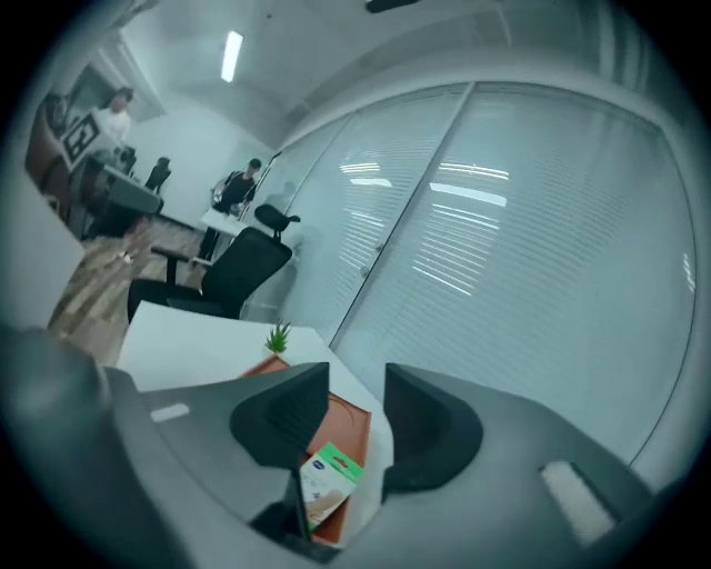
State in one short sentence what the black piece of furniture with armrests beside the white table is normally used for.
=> It is used for sitting at a desk.
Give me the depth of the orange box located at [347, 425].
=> 27.1 cm
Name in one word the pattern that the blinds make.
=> Stripes
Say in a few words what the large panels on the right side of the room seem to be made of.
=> Glass, with blinds behind
